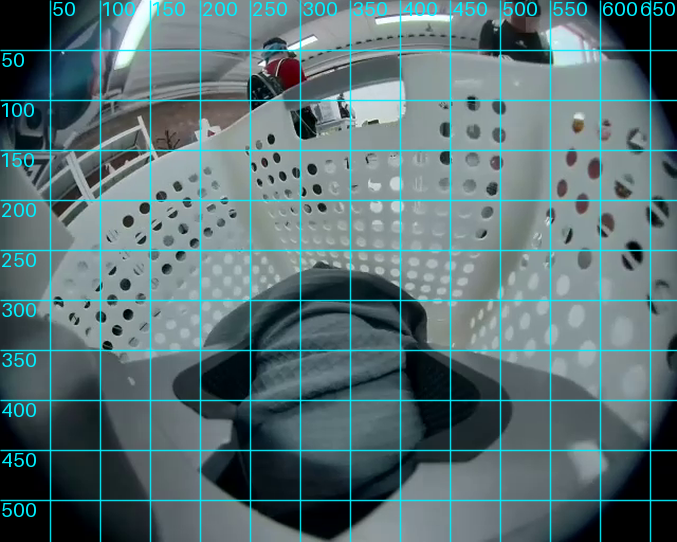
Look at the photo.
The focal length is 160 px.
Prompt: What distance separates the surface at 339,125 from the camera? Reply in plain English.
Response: Depth: 1.40 m.

